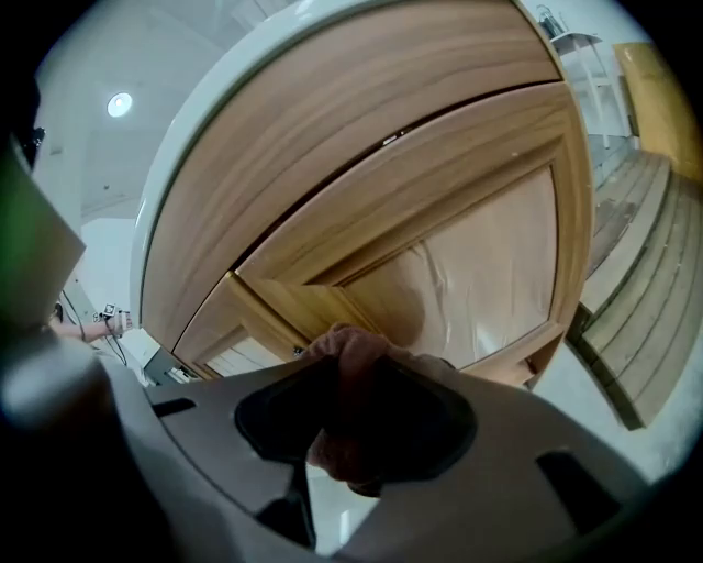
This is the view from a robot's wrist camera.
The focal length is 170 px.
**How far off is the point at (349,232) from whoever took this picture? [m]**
0.089 meters.

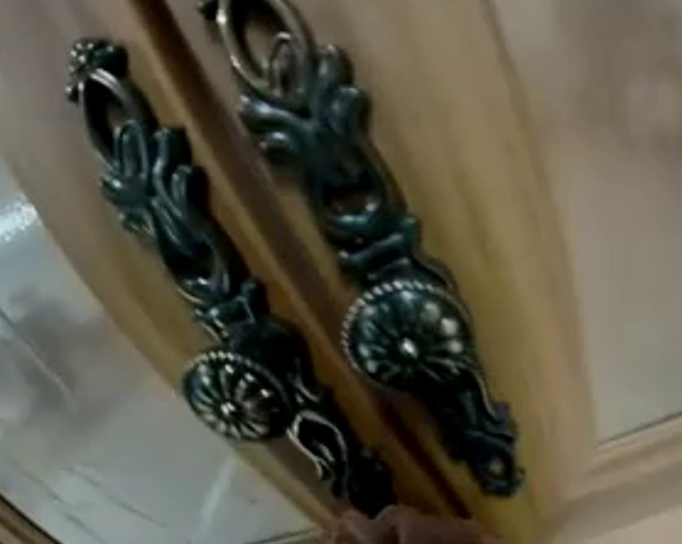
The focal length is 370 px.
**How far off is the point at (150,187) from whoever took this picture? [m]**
0.079 meters.

